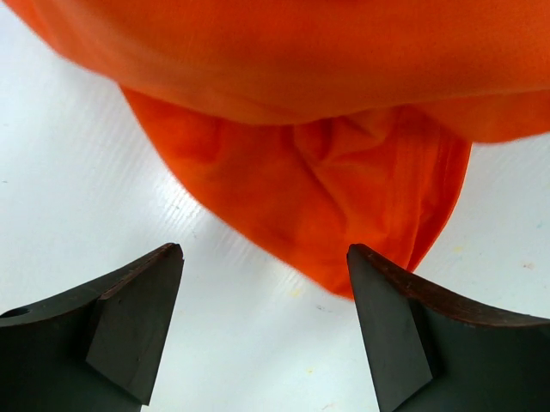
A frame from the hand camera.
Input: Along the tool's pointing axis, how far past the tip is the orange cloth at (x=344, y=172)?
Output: Only counting the approach direction, the orange cloth at (x=344, y=172) is forward of the fingertip plane by 0.054 m.
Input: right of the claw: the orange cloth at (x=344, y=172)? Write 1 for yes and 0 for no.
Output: 1
